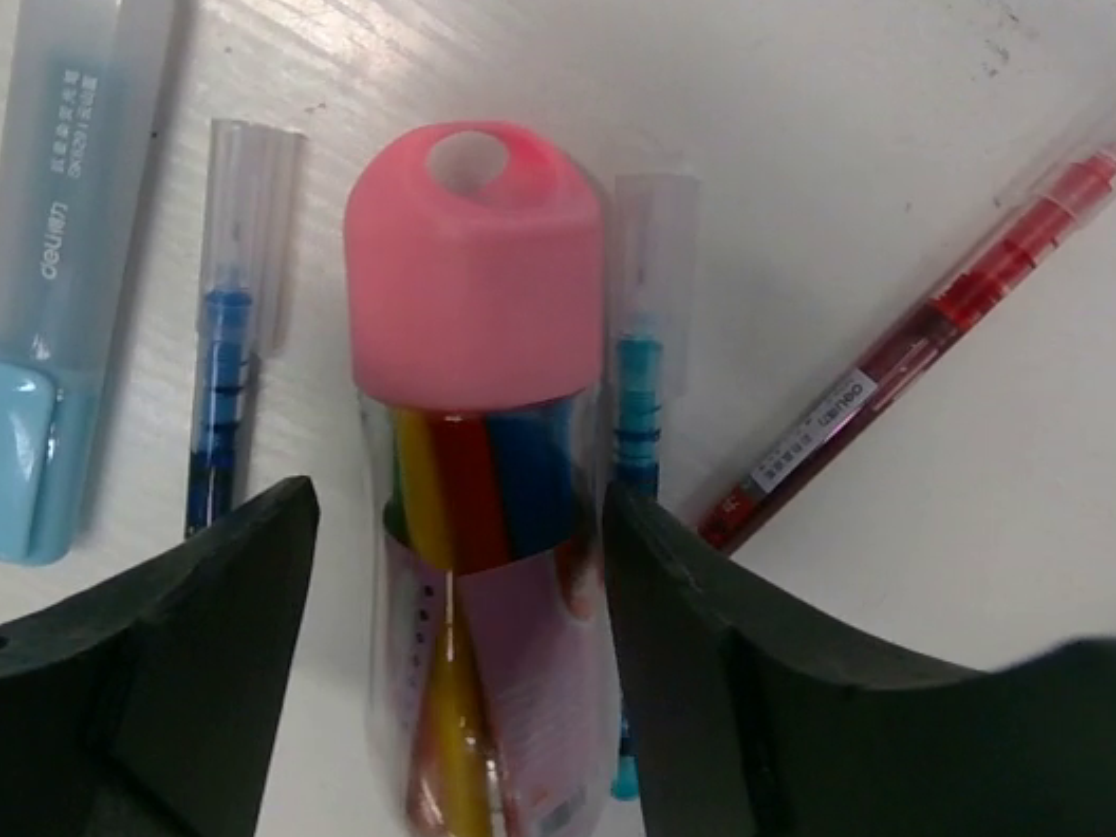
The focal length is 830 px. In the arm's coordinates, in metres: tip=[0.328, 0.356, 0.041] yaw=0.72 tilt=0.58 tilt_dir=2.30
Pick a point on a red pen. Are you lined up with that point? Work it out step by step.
Red pen: pixel (1072, 189)
Going straight down, the gripper lands at: (455, 499)
Gap right in the image ≈ 0.115 m
Gap up in the image ≈ 0.055 m
Image right, in the arm's axes = (cos(yaw), sin(yaw)) = (cos(0.72), sin(0.72)) = (0.752, 0.659)
Image up, in the arm's axes = (-sin(yaw), cos(yaw)) = (-0.659, 0.752)
Move = gap right · image right + gap up · image up = 0.115 · (0.752, 0.659) + 0.055 · (-0.659, 0.752) = (0.050, 0.117) m
Target = tip + move = (0.328, 0.356) + (0.050, 0.117) = (0.378, 0.473) m
Length of the move = √(0.050² + 0.117²) = 0.127 m
Lined up (within 0.02 m)? 0.127 ≥ 0.02, so no
